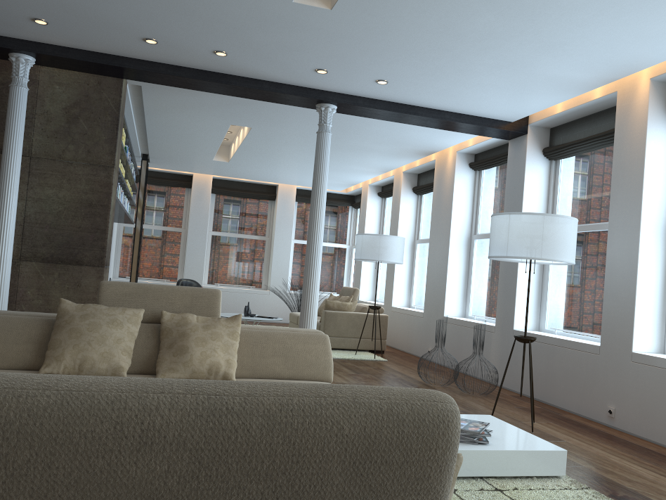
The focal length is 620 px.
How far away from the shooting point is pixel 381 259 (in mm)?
8490

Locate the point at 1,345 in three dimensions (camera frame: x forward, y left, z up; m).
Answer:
(3.71, 1.97, -0.57)

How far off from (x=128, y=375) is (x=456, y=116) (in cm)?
456

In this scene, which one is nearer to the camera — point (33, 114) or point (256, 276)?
point (33, 114)

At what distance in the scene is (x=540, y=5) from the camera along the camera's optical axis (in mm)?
4131

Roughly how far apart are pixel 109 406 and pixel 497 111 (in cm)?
647

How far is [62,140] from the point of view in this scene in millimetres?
6154

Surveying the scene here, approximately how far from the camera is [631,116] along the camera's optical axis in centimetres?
547

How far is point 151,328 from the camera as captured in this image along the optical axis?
4026mm

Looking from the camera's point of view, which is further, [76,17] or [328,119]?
[328,119]

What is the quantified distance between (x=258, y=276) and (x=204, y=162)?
3.20m

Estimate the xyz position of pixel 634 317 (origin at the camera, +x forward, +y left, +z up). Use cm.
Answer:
(520, -254, -57)

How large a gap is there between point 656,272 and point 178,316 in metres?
3.96

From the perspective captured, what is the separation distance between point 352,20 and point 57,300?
153 inches

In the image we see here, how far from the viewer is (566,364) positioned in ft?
19.7

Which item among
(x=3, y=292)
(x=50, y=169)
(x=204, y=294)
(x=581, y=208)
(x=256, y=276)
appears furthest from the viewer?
(x=256, y=276)

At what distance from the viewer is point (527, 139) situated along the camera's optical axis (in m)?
7.05

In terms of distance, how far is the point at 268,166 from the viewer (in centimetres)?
1135

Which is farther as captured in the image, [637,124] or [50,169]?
[50,169]

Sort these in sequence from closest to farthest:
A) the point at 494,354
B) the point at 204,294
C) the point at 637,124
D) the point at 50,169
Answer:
the point at 204,294, the point at 637,124, the point at 50,169, the point at 494,354

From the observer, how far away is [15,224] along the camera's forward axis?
6030mm

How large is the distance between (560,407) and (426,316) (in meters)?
3.35

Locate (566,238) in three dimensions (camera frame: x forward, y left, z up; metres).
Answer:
(4.89, -1.84, 0.09)
